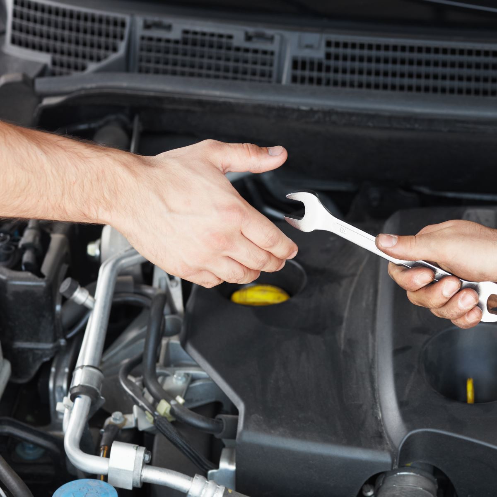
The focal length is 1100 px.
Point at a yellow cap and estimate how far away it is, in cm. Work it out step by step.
Position in the image: (259, 295)
Endpoints: (230, 296), (288, 295)
Size in pixels = √((288 − 230)² + (296 − 295)²) = 58 px
Real size ≈ 6.3 cm
Distance from the camera = focal length × real size / size in pixels = 1100 × 6.3 / 58 = 119.5 cm
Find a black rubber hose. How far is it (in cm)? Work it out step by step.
Position in the image: (153, 375)
Endpoints: (153, 296), (197, 429)
Size in pixels = √((197 − 153)² + (429 − 296)²) = 140 px
Real size ≈ 13.8 cm
Distance from the camera = focal length × real size / size in pixels = 1100 × 13.8 / 140 = 108.4 cm
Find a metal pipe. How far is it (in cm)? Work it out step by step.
Position in the image: (104, 306)
Endpoints: (80, 366), (125, 249)
Size in pixels = √((125 − 80)² + (366 − 249)²) = 125 px
Real size ≈ 12.5 cm
Distance from the camera = focal length × real size / size in pixels = 1100 × 12.5 / 125 = 110.0 cm
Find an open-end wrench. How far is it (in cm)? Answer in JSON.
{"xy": [367, 241], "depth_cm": 106.8}
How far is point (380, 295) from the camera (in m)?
1.131
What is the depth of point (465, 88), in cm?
128.2
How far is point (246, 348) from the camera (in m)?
1.101
